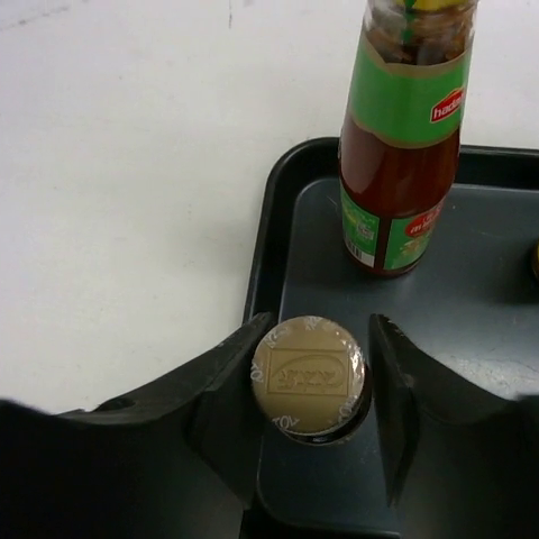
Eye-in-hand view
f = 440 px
the yellow cap located at (309,364) measured width	1.1 in.
the black tray located at (473,308)–the yellow cap located at (309,364) distance	7.1 in.
deeper of the black tray located at (473,308) and the yellow cap located at (309,364)	The black tray.
